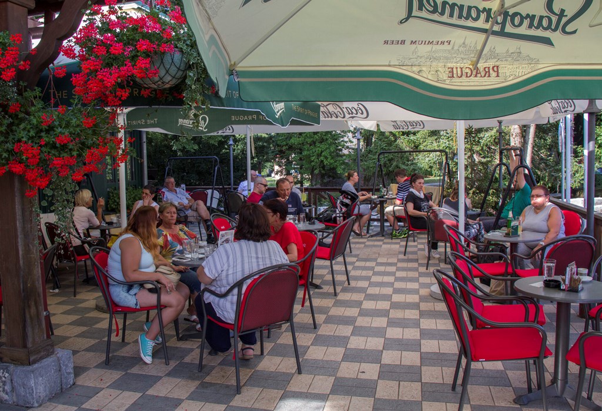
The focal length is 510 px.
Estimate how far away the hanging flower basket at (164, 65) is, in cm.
334.4
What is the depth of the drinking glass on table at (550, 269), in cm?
312.1
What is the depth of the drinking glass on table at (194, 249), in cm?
415.2
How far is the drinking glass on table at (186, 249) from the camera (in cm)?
421.9
